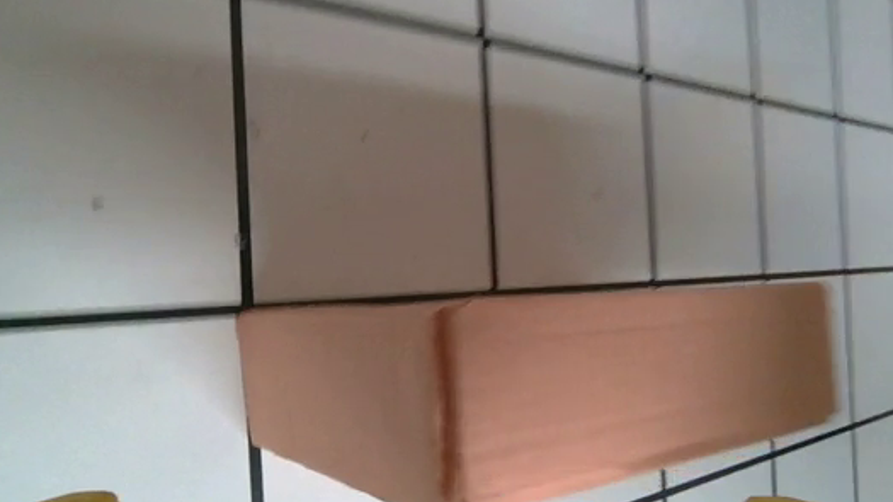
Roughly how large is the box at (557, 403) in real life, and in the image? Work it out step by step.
True size ≈ 17.7 cm
Edges: (249, 421), (835, 387)
Size in the image = √((835 − 249)² + (421 − 387)²) = 587 px
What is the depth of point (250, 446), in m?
0.206
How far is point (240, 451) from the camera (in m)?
0.204
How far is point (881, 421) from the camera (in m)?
0.457
